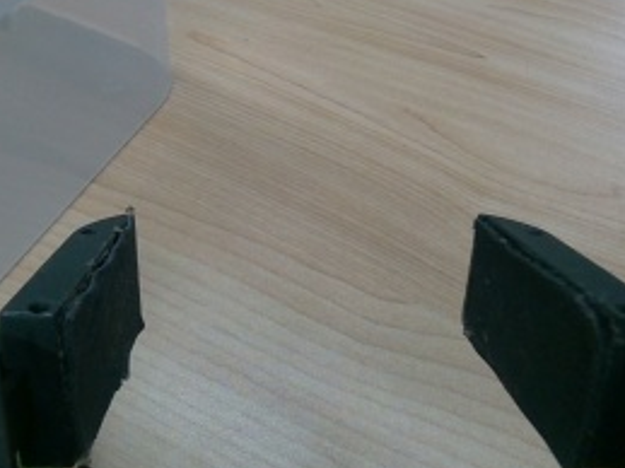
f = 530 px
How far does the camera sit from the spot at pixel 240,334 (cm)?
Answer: 18.3 cm
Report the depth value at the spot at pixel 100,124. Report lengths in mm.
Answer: 198 mm
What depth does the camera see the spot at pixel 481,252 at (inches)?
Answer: 4.0 in
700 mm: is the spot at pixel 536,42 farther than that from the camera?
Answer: no
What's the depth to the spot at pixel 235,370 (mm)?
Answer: 176 mm
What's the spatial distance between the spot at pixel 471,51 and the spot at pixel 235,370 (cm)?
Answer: 20.7 cm
